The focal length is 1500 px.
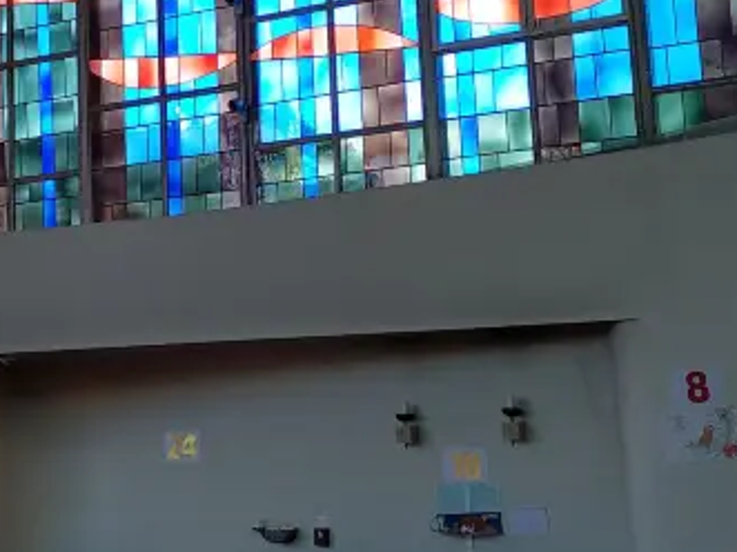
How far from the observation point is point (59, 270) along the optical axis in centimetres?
1097

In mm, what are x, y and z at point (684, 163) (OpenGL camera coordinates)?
(1898, 686, -9229)

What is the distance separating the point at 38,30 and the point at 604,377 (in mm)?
6214

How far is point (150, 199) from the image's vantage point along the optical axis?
12.8 m

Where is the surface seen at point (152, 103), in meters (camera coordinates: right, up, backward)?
(-1.88, 1.50, -12.90)

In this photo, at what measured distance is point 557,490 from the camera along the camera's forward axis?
33.8 feet

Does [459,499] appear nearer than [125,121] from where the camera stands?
Yes

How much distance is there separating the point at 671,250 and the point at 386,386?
8.16 feet

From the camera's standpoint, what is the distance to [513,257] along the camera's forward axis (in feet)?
31.9

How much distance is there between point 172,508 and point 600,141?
426 centimetres

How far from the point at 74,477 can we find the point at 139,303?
1780mm

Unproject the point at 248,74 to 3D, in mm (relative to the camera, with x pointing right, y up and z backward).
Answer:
(-1020, 1710, -12633)

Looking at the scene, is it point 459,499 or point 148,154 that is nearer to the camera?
point 459,499

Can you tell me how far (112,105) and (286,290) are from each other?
3495 millimetres

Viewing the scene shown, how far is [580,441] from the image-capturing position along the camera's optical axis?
10261 millimetres

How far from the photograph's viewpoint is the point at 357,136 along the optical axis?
1228 centimetres

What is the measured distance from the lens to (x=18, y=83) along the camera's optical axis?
13332 millimetres

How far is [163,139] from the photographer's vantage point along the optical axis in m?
12.8

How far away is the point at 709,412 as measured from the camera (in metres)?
9.01

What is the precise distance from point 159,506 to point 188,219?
2259mm
